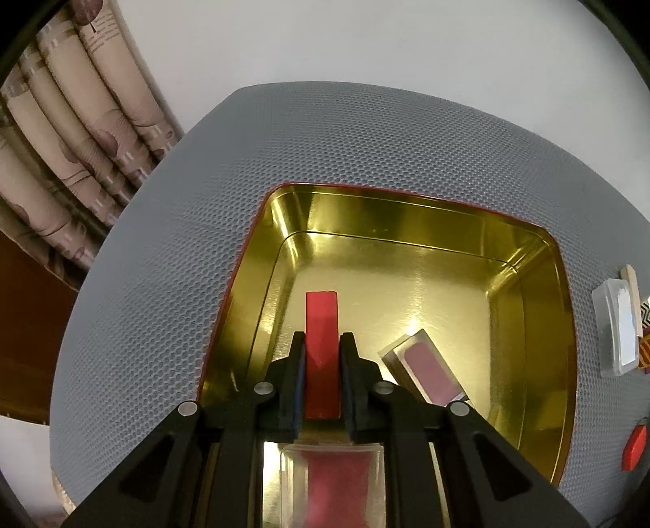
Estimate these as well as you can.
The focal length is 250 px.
1. Guess how far pixel (317,189) is from the lens. Reply in plain English.
It's 129 mm away.
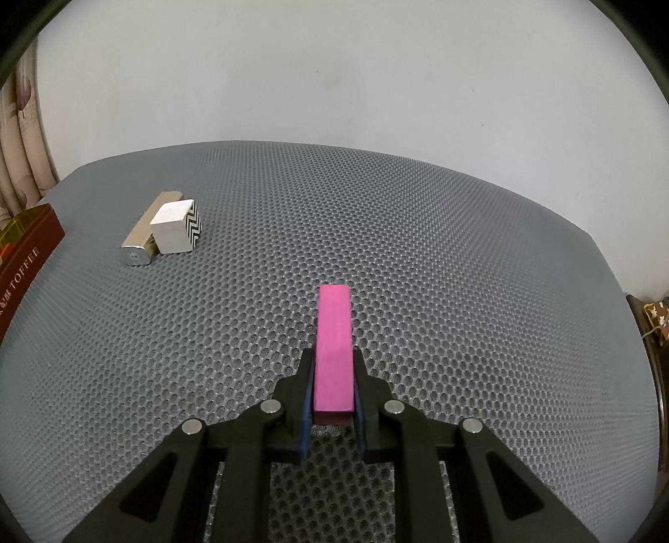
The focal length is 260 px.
2. Guess how far pixel (450,407) is from the lens. Reply in plain English.
It's 133 mm away.
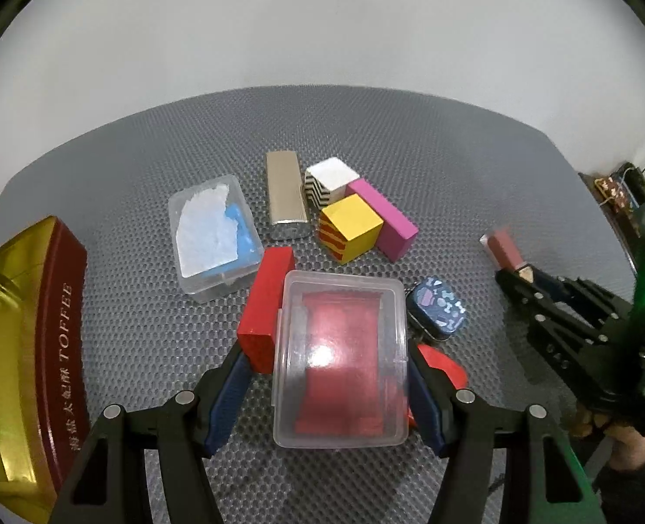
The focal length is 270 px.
3. Guess how far pixel (280,458) is from the lens. Reply in plain English.
It's 121 mm away.
